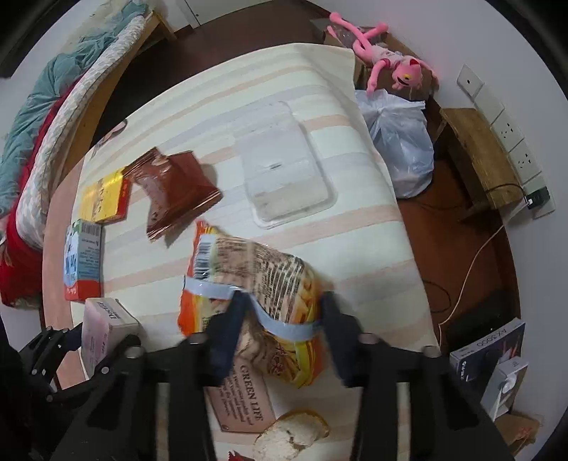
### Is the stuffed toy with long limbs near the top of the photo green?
No, the long-limbed stuffed toy near the top is pink.

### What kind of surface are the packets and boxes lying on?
They are lying on a table or similar flat surface covered with a pale striped cloth.

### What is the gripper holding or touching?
The gripper's fingers are at a shiny brown and orange snack bag with a pale band across it, though it's unclear whether they have a firm grip on it.

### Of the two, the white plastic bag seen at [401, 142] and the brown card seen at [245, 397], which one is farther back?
The white plastic bag sits farther back.

